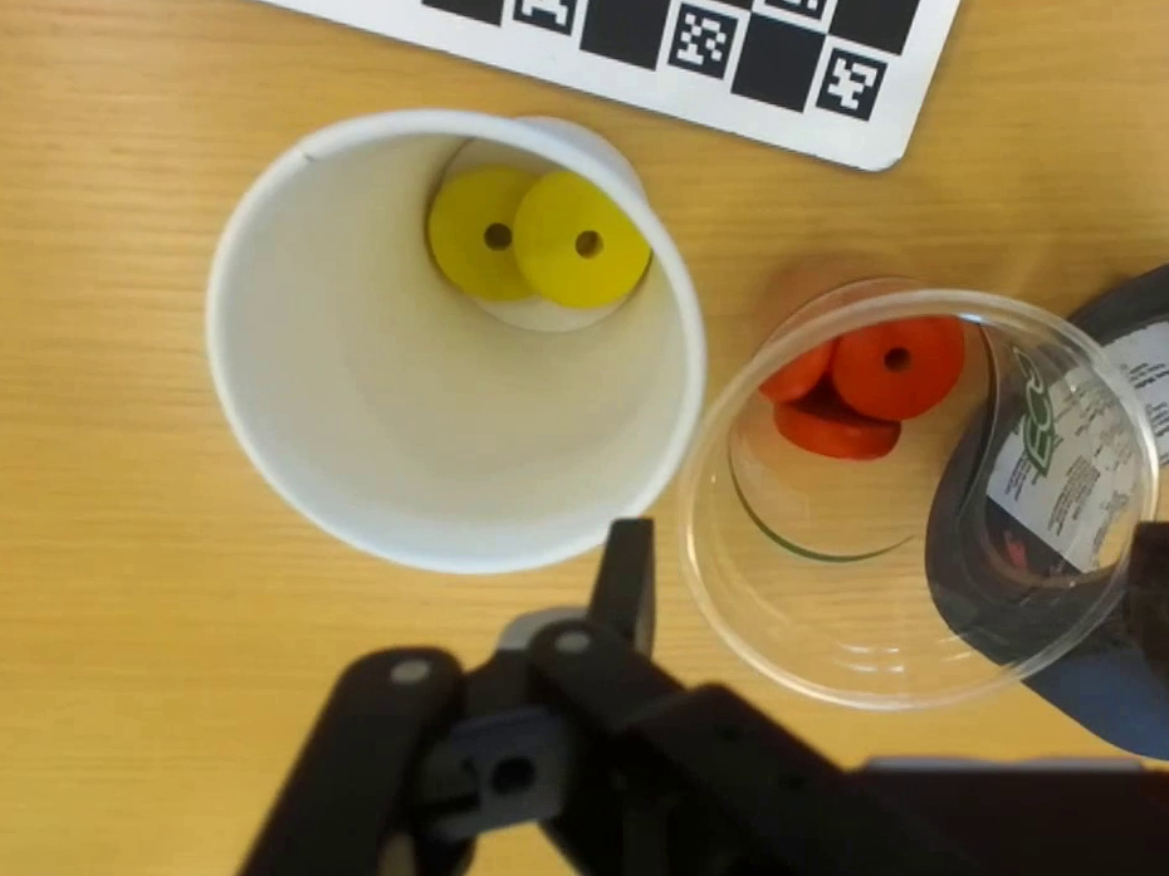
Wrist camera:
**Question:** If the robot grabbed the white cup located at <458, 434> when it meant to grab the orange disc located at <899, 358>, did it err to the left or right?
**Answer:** left

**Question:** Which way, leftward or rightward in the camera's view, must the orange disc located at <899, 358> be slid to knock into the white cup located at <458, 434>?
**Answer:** leftward

